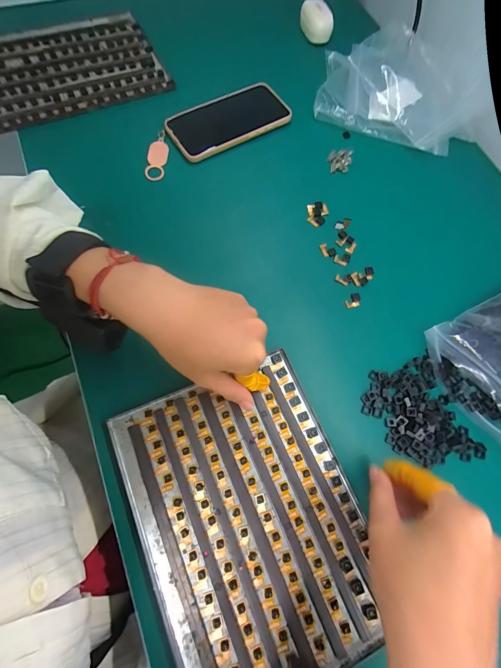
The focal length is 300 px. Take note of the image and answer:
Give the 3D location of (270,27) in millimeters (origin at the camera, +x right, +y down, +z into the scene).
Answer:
(44, -667, 658)

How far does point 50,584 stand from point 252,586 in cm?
15.0

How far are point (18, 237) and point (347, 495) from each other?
0.332 metres

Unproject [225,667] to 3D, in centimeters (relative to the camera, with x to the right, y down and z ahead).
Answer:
(-1.9, 25.3, 22.9)

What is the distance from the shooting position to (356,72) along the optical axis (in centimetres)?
44.7

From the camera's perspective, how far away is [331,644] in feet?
0.779

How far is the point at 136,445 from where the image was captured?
275 millimetres

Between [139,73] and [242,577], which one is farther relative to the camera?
[139,73]

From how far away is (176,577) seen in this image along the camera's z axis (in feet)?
0.799

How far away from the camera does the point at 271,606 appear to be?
24.3 cm

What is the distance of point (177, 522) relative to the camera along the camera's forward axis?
0.257 meters

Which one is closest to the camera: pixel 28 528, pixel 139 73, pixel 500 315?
pixel 28 528

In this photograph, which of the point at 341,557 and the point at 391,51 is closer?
the point at 341,557

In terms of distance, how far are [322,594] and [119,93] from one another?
618 millimetres

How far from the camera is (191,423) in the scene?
28.5 centimetres

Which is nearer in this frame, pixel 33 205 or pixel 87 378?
pixel 33 205

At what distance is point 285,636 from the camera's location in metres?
0.237

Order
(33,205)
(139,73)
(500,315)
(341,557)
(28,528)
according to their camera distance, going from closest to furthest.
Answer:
(28,528), (33,205), (341,557), (500,315), (139,73)

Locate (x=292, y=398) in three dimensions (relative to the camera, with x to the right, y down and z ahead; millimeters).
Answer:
(41, 64, 298)

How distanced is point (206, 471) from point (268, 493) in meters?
0.059

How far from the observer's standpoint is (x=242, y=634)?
0.236 m

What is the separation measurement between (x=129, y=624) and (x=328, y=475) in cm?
24.2

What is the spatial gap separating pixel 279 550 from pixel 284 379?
0.480 ft
